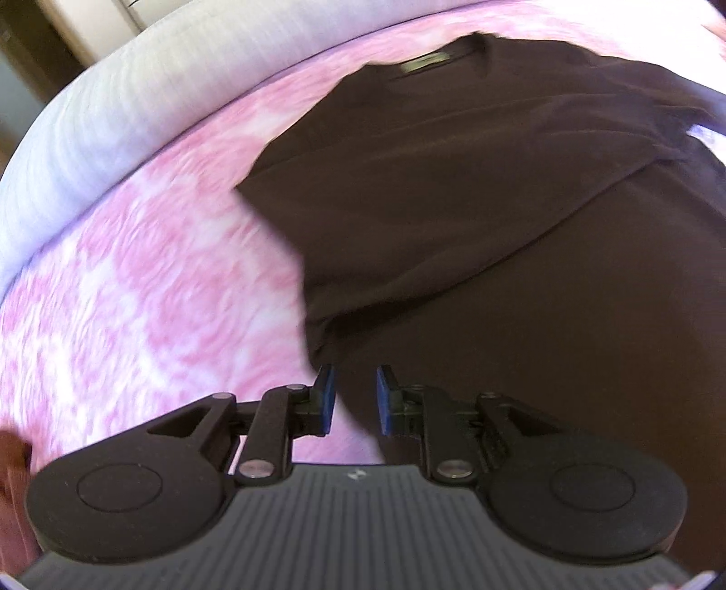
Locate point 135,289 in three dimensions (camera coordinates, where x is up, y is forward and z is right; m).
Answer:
(0.010, 0.287, -0.227)

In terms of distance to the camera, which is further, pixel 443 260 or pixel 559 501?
pixel 443 260

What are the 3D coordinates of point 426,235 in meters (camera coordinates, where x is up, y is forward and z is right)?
(0.041, 0.211, 0.042)

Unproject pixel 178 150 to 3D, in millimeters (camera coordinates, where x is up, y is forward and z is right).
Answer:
(195, 365, -239)

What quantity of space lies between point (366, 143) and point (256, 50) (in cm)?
25.2

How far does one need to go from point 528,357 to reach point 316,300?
13.4 centimetres

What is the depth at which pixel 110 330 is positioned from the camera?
277mm

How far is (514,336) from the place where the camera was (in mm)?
171

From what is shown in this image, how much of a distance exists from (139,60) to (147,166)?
0.157 m

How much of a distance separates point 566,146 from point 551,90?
3.73 inches

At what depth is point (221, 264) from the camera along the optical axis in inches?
10.64

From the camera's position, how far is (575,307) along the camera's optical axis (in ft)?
0.550

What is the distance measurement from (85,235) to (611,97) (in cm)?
69.0

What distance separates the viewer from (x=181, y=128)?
372 millimetres

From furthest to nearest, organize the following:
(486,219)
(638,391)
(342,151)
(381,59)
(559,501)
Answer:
(381,59) → (342,151) → (486,219) → (638,391) → (559,501)

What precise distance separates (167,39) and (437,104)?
36.1 cm

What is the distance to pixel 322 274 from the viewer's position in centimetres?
21.6

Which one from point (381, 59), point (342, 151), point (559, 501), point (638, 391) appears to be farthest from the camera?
point (381, 59)

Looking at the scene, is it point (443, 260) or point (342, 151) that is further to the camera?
point (342, 151)

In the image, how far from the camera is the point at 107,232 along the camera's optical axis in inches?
13.58

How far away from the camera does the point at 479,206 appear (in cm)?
21.1

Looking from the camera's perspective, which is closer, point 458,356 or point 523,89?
point 458,356

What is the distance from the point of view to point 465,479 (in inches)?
2.27
